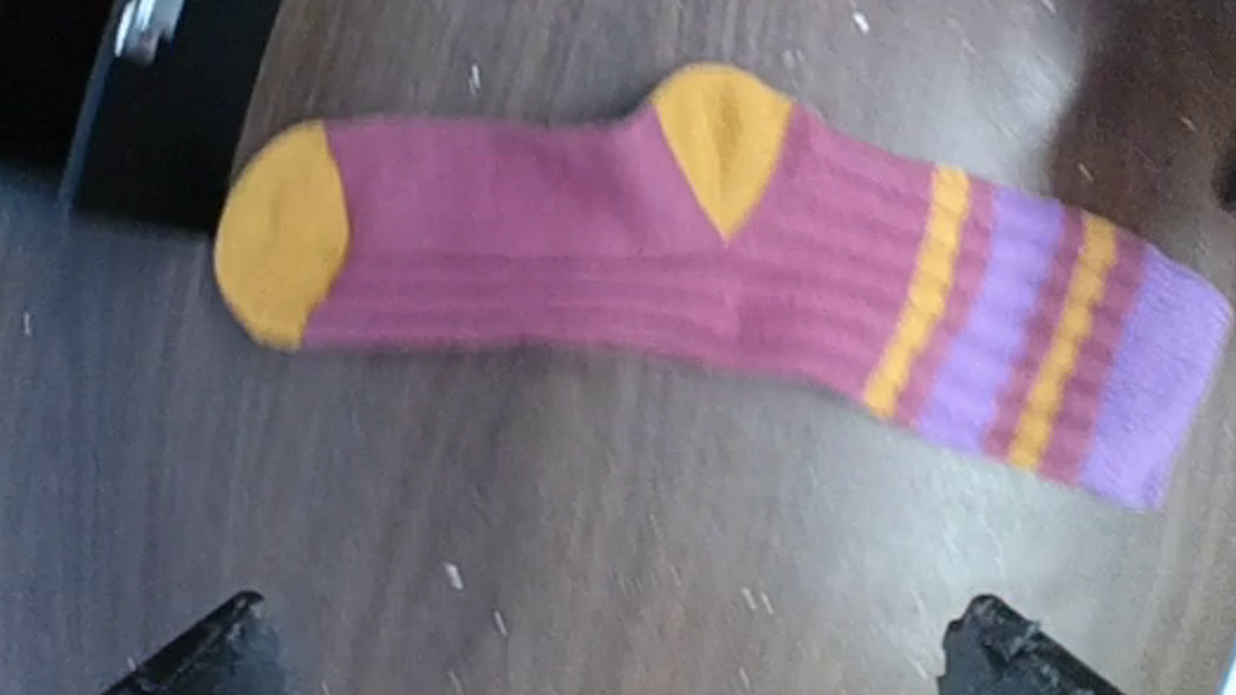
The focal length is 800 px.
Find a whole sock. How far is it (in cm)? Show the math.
Position in the image: (707, 265)
Endpoints: (705, 365), (758, 82)
Apparent size = √((758 − 705)² + (365 − 82)²) = 288 px
True size ≈ 8.7 cm
Depth = focal length × true size / apparent size = 800 × 8.7 / 288 = 24.2 cm
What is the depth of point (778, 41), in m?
0.241
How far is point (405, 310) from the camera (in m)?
0.237
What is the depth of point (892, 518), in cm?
22.6
